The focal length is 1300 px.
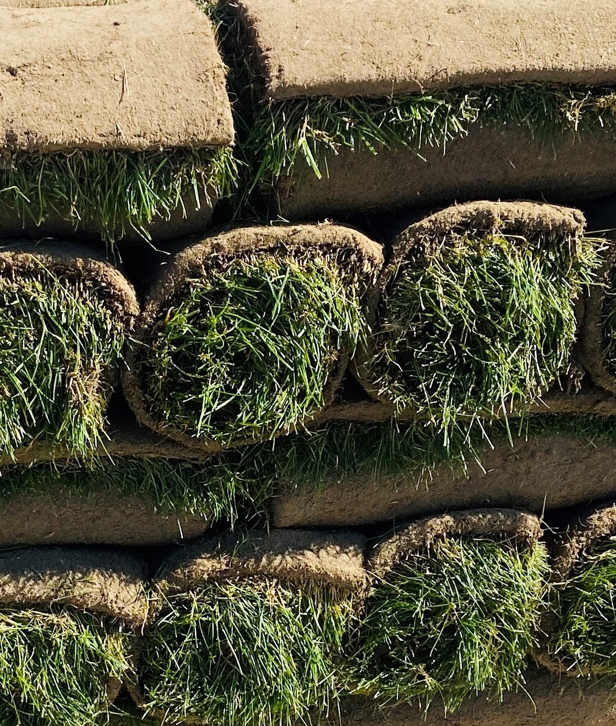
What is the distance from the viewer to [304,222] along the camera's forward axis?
2.58 metres

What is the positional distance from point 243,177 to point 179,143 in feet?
0.73

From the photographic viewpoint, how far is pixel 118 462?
2.68 m

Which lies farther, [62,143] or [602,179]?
[602,179]

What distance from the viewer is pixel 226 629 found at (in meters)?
2.73

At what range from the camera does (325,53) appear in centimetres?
245

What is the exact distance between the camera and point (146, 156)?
7.82 ft

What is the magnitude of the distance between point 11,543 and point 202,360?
0.61 m

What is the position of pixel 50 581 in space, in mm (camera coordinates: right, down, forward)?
(-525, 444, 2654)

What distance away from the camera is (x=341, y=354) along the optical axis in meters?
2.56

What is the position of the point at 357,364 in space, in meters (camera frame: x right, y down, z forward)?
(0.10, 0.00, 2.60)

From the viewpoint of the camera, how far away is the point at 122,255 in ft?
8.54

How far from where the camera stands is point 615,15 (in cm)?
262

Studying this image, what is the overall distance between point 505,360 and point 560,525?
600 mm

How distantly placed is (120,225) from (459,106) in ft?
2.31

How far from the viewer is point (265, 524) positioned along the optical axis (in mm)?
2823

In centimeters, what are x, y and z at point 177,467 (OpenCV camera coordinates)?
(-27, 21, 270)

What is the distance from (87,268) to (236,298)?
0.94ft

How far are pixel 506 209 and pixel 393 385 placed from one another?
0.41 meters
